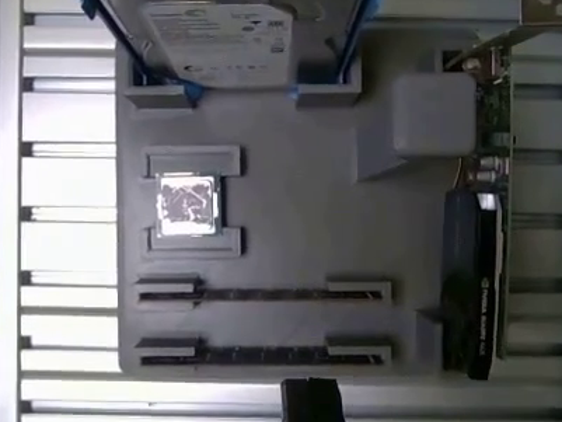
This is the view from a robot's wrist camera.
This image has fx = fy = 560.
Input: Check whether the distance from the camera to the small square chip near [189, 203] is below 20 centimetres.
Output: nope
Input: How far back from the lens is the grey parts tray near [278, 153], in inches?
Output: 12.9 inches
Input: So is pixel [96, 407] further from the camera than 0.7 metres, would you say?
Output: nope
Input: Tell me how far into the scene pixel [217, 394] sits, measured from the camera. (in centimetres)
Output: 33.4 centimetres
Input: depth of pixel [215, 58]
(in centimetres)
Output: 26.8 centimetres
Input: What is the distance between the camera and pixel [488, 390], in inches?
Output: 13.3 inches
